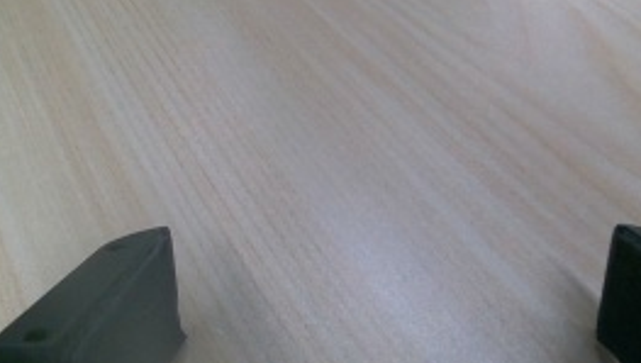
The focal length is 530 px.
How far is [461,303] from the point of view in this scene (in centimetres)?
10.2

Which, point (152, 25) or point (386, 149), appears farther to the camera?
point (152, 25)

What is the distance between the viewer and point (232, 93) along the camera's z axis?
134 millimetres

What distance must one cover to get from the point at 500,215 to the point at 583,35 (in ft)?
0.201

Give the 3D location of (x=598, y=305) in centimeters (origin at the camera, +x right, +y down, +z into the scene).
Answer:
(5.5, 2.5, 10.1)

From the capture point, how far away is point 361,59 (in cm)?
13.8

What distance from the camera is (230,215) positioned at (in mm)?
115

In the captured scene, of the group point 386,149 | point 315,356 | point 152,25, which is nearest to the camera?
point 315,356

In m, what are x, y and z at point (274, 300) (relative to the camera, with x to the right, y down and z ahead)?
(-0.009, 0.024, 0.104)

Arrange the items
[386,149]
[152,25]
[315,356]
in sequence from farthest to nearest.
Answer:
1. [152,25]
2. [386,149]
3. [315,356]

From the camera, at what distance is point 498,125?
0.410ft

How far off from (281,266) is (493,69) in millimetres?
74

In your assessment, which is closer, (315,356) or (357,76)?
(315,356)

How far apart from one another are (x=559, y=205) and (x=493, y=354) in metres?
0.037

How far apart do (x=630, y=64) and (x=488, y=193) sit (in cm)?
5.6

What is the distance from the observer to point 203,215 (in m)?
0.116

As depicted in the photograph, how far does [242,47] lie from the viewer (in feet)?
0.467

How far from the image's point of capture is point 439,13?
146 mm

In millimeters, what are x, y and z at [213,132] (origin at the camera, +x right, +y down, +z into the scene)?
(-25, -11, 128)

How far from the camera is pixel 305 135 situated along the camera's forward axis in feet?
0.414

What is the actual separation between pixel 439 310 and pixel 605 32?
91 millimetres

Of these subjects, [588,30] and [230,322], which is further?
[588,30]
